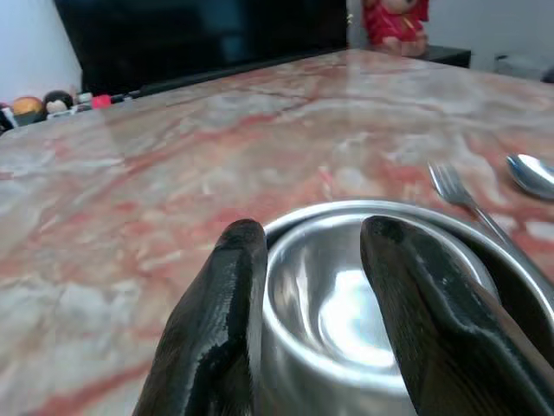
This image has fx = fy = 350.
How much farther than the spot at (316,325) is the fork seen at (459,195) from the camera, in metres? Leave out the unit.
0.123
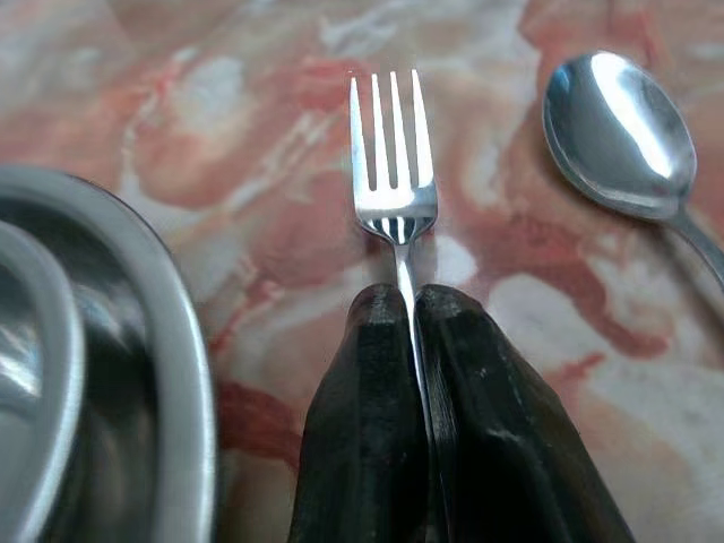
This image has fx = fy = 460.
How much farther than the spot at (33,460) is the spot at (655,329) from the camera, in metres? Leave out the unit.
0.039
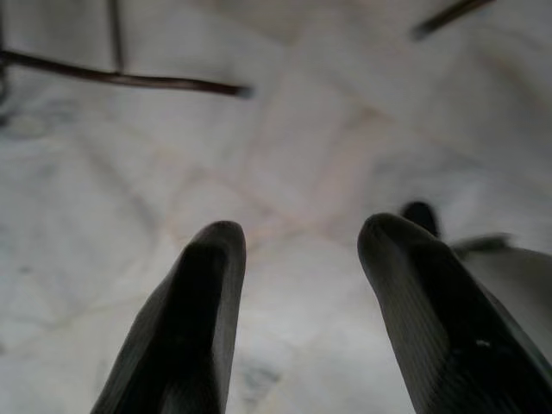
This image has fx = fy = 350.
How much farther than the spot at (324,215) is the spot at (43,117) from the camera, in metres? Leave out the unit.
0.181
